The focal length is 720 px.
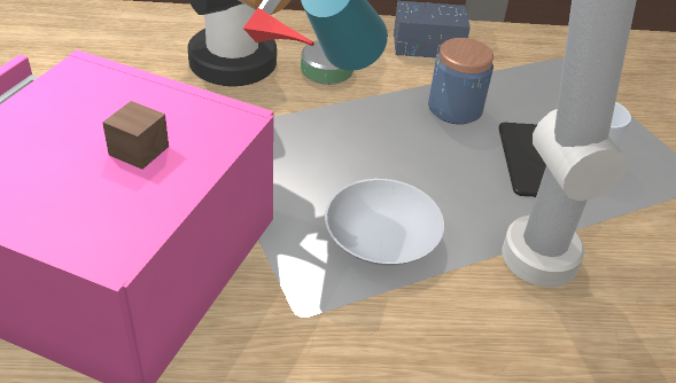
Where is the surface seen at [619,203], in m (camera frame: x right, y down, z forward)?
(0.383, 0.017, 0.967)

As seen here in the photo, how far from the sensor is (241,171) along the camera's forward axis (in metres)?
0.762

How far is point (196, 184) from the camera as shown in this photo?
2.323 ft

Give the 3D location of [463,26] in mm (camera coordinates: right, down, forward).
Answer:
(206, -271, 1168)

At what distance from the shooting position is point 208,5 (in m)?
1.011

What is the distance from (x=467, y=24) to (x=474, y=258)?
467 millimetres

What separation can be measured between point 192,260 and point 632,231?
0.570 metres

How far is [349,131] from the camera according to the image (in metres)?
1.047

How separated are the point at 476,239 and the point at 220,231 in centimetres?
32.9

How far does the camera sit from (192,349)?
0.762m

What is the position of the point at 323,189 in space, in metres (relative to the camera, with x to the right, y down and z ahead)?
(-0.019, -0.002, 0.952)

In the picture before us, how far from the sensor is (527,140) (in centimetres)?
104.4

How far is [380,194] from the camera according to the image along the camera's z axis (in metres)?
0.926

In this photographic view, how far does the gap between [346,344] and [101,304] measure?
10.43 inches

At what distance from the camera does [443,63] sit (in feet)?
3.360

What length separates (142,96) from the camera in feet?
2.646

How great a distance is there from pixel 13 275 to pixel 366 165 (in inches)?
18.92

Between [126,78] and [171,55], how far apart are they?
34.5 centimetres
